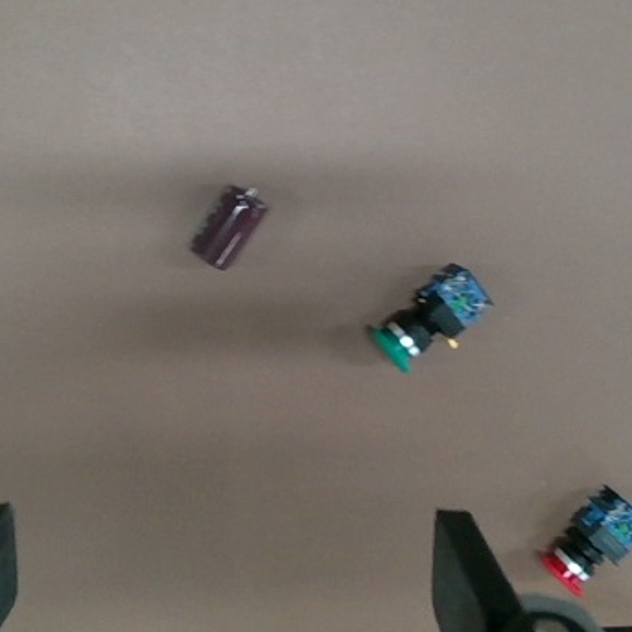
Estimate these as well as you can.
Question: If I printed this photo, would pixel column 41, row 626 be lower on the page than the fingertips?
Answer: yes

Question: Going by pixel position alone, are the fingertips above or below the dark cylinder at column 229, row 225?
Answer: below

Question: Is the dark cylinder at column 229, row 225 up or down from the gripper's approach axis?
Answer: up

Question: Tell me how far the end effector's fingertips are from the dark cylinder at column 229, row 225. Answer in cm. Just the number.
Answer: 31.0

